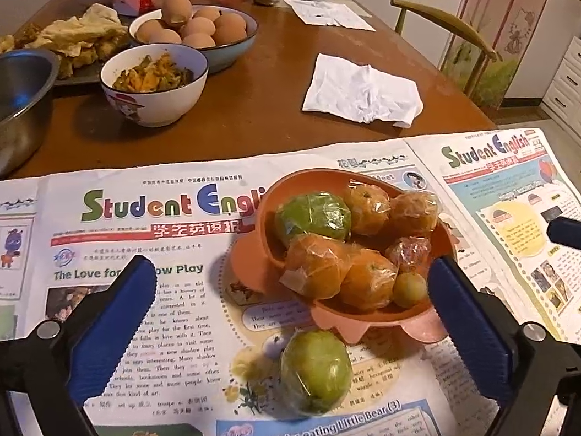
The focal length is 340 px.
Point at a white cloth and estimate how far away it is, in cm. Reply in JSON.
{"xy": [356, 93], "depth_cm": 44.4}
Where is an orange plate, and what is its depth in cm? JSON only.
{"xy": [258, 254], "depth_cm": 21.6}
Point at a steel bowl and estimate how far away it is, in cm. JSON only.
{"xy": [10, 95], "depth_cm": 29.8}
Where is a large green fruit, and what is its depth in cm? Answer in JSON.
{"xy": [316, 364], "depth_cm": 15.7}
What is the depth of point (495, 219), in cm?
31.1
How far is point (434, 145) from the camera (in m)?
0.382
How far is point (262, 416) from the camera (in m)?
0.160
